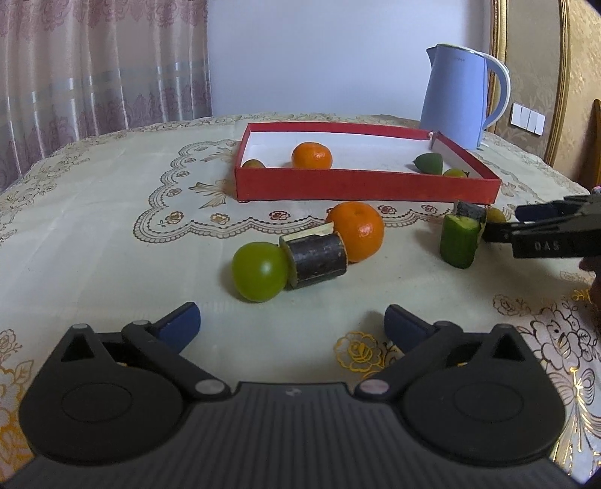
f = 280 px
The green tomato at (259, 265) is roughly 3.1 cm across.
From the lens, the green tomato at (259, 265) is about 14.8 cm away.
The camera's distance to the orange at (357, 223) comes out to 17.9 cm.
The estimated depth of the green fruit at (428, 163) from the camera is 32.0 cm.
